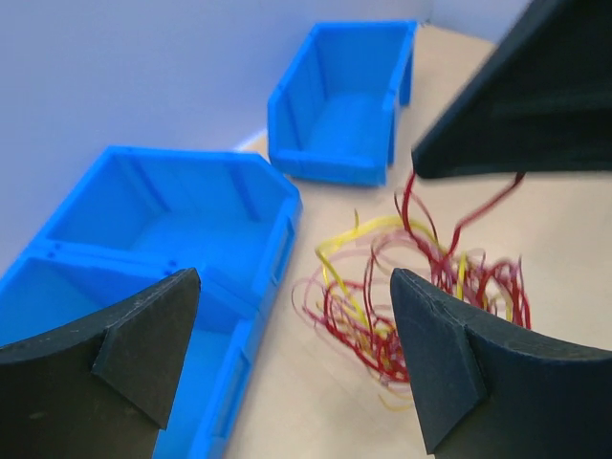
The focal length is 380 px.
> What's the camera depth reading for pixel (261,442)? Use centimetres. Tell me briefly.
The image puts pixel (261,442) at a depth of 33.1 centimeters.
> Give me the range from the camera to pixel (142,395). Use centimetres. Tell me briefly.
In camera coordinates, pixel (142,395) has a depth of 10.2 centimeters.
> Of pixel (290,264) and pixel (116,420), which lies nearer to the camera? Answer in a sentence.
Comparing how far pixel (290,264) and pixel (116,420) are from the camera, the nearer is pixel (116,420).
> pixel (170,221) vs pixel (470,322), which is further away
Answer in a sentence.
Between pixel (470,322) and pixel (170,221), the one that lies farther from the camera is pixel (170,221).
> Distance, pixel (170,221) to pixel (116,420)? Use centimetres. Tell me briefly.
The 3D distance between pixel (170,221) and pixel (116,420) comes to 44.7 centimeters.
